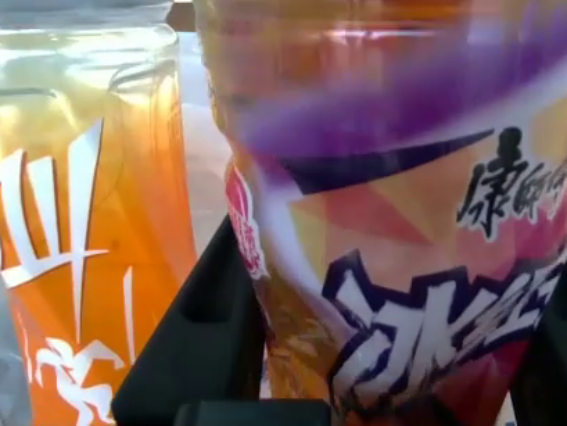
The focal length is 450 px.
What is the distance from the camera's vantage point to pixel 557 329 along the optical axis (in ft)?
0.233

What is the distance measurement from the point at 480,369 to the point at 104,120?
92 millimetres

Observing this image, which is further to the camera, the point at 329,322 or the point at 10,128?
the point at 10,128

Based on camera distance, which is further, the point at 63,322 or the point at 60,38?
the point at 63,322

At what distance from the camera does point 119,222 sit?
0.116 m

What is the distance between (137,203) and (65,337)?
0.039 m

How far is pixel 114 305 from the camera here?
0.123 metres

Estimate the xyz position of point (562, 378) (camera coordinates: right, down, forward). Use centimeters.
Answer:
(4.3, 2.6, 6.5)

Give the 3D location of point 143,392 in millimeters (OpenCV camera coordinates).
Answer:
(-20, 26, 70)

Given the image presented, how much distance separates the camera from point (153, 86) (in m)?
0.112

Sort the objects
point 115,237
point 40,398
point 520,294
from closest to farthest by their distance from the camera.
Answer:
point 520,294, point 115,237, point 40,398

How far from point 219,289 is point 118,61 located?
0.180ft

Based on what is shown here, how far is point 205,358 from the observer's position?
7.4cm

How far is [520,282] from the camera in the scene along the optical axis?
6.4 cm

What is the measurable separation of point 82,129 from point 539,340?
10.0 cm

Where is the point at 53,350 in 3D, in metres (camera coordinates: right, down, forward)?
(-0.058, 0.035, 0.125)

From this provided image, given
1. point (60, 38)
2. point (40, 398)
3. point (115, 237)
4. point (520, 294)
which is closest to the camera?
point (520, 294)

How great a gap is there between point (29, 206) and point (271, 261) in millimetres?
64

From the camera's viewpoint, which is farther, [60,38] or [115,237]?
[115,237]

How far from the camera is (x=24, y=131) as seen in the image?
9.8 centimetres

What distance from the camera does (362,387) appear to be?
7.5 centimetres

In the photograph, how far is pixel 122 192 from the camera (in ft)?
0.372

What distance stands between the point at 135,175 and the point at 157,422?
0.211 feet
